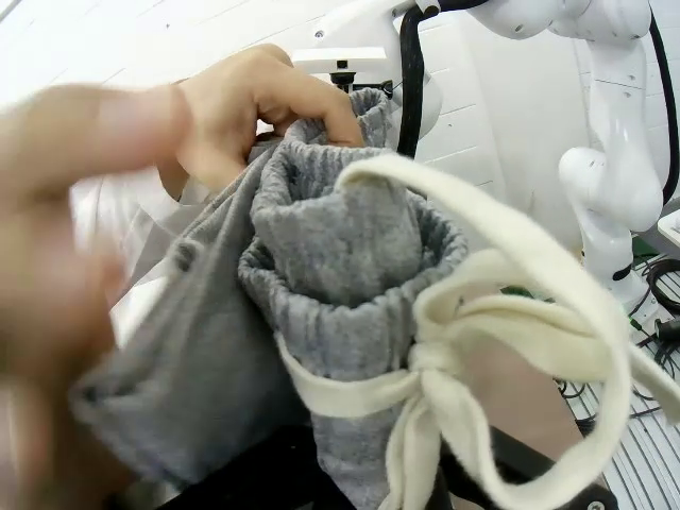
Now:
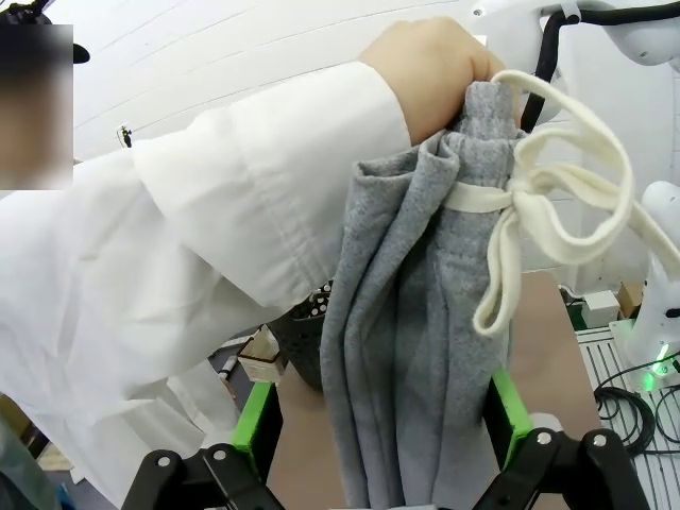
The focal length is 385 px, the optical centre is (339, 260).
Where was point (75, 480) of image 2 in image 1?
out of view
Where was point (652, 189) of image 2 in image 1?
[566, 158]
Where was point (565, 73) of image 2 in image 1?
[460, 60]
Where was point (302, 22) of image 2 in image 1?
[189, 66]
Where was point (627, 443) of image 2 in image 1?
hidden
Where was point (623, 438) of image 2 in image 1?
hidden
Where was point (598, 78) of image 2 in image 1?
[494, 57]
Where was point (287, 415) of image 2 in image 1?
hidden
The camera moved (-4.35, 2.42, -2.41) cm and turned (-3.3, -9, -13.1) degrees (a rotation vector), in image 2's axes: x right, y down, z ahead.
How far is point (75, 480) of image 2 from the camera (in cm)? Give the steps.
Same point in image 1: out of view, so can't triangulate
Depth by eye ≈ 151.3 cm
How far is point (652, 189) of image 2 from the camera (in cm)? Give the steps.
Same point in image 1: (566, 158)
Lens distortion: too large to triangulate
Depth by eye ≈ 57.6 cm
